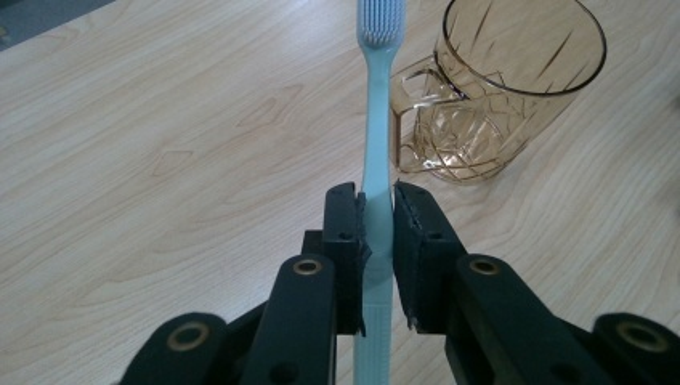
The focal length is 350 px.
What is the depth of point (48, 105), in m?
0.27
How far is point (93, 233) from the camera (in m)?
0.23
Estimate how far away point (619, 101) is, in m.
0.27
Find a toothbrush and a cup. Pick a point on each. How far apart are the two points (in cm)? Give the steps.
Toothbrush: pixel (371, 348), depth ≈ 10.5 cm
Cup: pixel (518, 56), depth ≈ 21.1 cm
Offset in the image plane ≈ 16.5 cm
Depth offset = 21.1 - 10.5 = 10.6 cm
Distance = √(offset in the image plane² + depth offset²) = √(16.5² + 10.6²) = 19.6 cm
